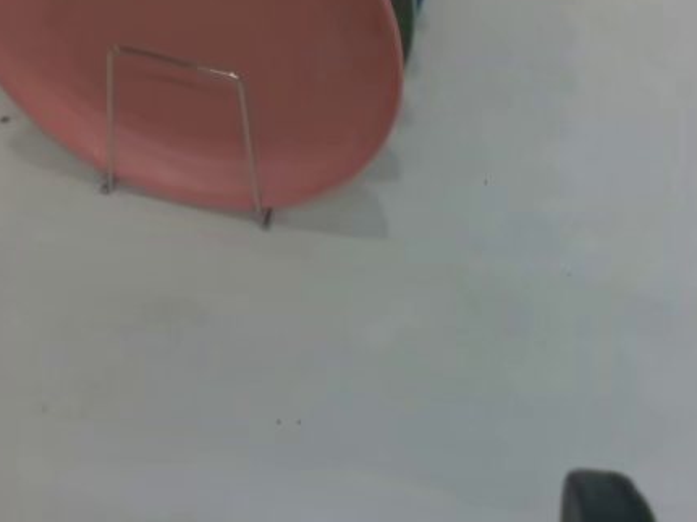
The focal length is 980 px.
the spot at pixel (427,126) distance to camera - 55.2 centimetres
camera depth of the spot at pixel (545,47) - 59.4 centimetres
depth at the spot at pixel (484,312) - 49.0 centimetres
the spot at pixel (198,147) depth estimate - 51.3 centimetres
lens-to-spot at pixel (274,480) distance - 43.2 centimetres
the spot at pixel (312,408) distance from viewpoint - 45.3 centimetres
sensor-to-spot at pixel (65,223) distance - 49.5 centimetres
